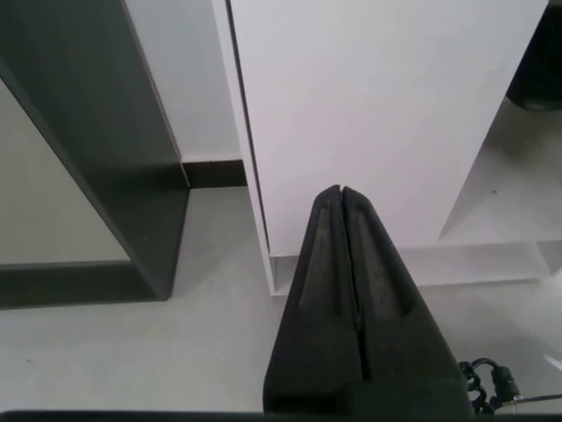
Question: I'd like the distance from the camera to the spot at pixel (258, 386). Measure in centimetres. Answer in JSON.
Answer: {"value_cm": 55.1}

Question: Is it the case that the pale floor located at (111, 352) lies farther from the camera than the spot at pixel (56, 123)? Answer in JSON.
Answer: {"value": true}

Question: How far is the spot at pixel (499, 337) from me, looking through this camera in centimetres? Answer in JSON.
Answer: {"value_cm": 56.7}

